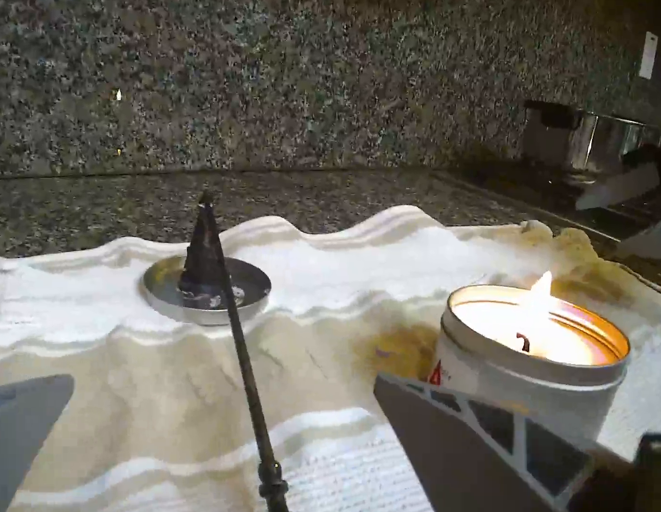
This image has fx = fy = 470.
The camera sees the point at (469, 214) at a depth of 599 mm.
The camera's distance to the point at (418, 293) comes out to 351 mm.
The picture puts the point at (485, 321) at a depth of 234 mm.
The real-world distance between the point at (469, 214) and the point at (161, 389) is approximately 479 mm.
